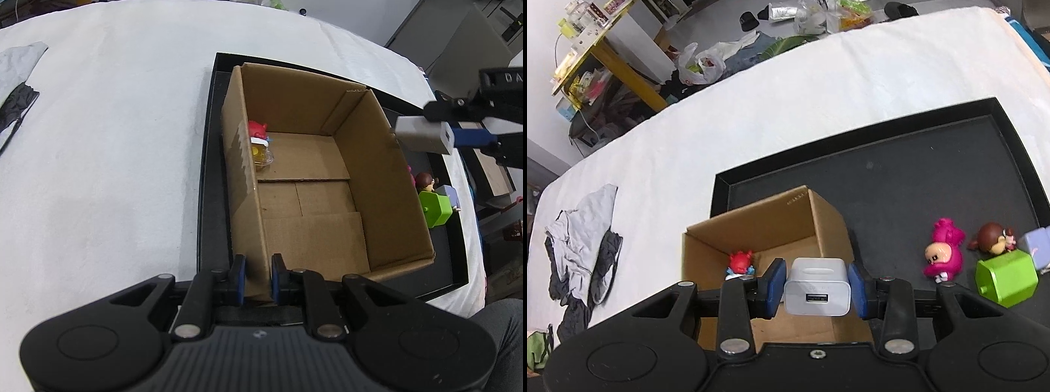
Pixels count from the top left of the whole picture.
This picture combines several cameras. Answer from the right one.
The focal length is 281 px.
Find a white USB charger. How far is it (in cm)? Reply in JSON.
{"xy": [818, 285], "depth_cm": 12.6}
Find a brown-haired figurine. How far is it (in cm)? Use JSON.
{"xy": [993, 238], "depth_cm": 23.6}
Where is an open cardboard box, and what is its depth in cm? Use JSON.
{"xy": [780, 225], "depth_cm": 28.7}
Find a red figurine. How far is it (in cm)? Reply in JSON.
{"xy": [741, 262], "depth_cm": 31.1}
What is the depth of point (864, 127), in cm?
34.1
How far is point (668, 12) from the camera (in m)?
2.290
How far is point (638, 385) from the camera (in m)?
0.037
